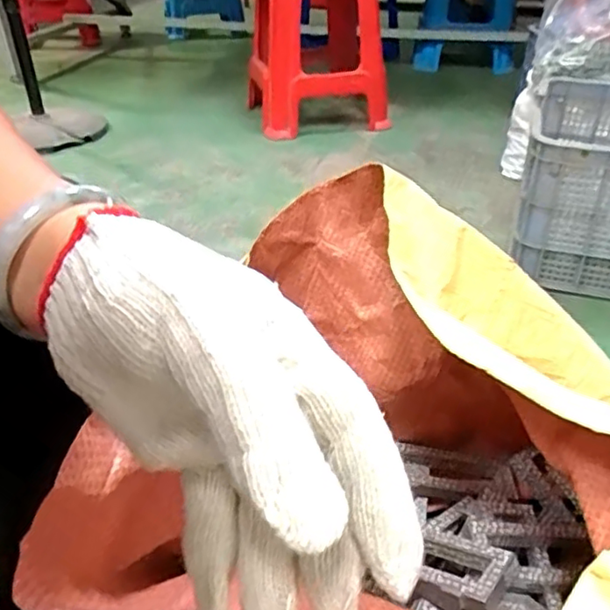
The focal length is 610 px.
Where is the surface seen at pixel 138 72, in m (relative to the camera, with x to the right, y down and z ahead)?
(-0.699, -0.975, 2.553)

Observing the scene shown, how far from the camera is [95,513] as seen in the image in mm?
290

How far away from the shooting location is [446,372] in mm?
452

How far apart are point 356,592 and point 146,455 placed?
8.7cm

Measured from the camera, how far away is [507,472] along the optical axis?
0.522 m

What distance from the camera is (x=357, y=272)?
0.471 metres

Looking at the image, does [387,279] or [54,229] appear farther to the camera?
[387,279]

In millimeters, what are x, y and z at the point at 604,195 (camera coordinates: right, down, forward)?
(491, -181, 984)

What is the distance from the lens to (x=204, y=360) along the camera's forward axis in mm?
180

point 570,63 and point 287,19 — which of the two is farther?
point 287,19

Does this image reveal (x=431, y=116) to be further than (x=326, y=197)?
Yes

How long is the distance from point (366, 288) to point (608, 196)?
2.305ft

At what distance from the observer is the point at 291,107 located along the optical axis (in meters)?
1.748

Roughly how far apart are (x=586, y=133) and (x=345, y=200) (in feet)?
3.456

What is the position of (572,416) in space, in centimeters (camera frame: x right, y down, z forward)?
(12.4, 5.2, 28.0)

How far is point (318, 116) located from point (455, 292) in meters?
1.662

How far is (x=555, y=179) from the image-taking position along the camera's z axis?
0.987 meters

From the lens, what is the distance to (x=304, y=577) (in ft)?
0.682

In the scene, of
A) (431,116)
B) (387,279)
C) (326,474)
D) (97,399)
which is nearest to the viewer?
(326,474)

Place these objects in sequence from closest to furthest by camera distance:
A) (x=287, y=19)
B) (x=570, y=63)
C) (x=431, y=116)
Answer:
(x=570, y=63) < (x=287, y=19) < (x=431, y=116)

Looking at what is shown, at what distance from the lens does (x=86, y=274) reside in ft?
0.668

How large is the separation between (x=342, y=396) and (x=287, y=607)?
0.231ft

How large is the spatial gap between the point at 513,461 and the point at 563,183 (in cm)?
62.1
